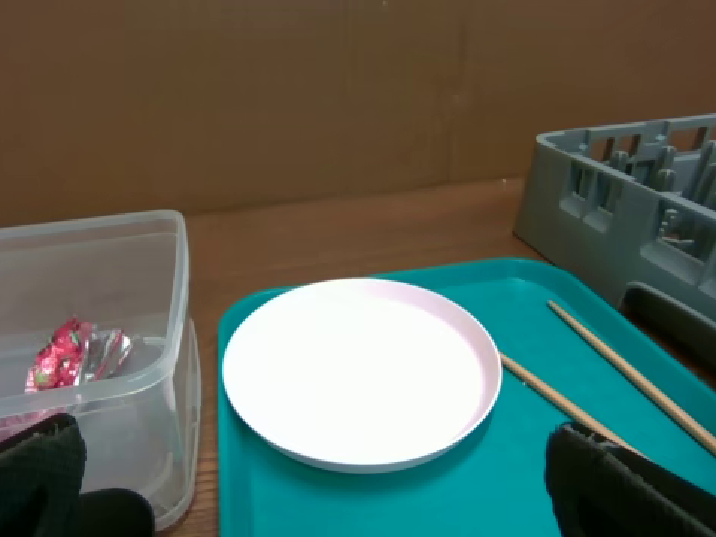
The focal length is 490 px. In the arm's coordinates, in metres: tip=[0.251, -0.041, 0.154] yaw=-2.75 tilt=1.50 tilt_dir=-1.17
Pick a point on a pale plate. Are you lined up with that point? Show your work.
Pale plate: at (361, 373)
Spot straight below the gripper: below the image
Gap right in the image ≈ 0.026 m
Gap up in the image ≈ 0.191 m
Image right, in the arm's axes = (cos(yaw), sin(yaw)) = (cos(-2.75), sin(-2.75)) = (-0.924, -0.382)
Image up, in the arm's axes = (-sin(yaw), cos(yaw)) = (0.382, -0.924)
Move = gap right · image right + gap up · image up = 0.026 · (-0.924, -0.382) + 0.191 · (0.382, -0.924) = (0.049, -0.186) m
New position = tip + move = (0.251, -0.041) + (0.049, -0.186) = (0.300, -0.227) m
Distance to move = √(0.049² + (-0.186)²) = 0.192 m
Lined up (within 0.02 m)? 0.192 ≥ 0.02, so no
